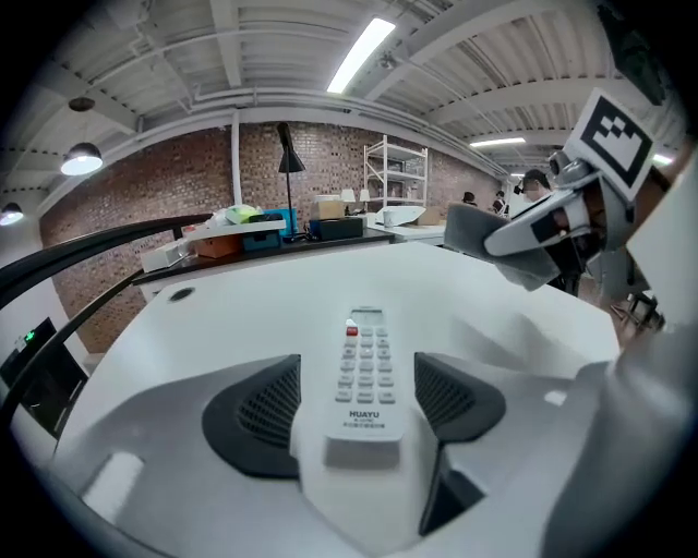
Depth of pixel <220, 159> from the viewer? I need it in m. Leave out the unit.

1.63

Any idea how far pixel <267, 192> is from the white remote control @ <365, 370>? I need it in m. Leave out the unit.

2.66

Estimate depth: the white remote control @ <365, 370>. I need it in m. Leave out the unit.

0.13

Need to know how much deeper pixel <462, 144> is than pixel <397, 209>. I need it in m. Leave out the unit.

1.48

What distance separates pixel <267, 192> from the camera? I need it in m. Leave out the unit.

2.10

Which has more distance from the camera: pixel <484, 173> or pixel <431, 223>?

pixel <484, 173>

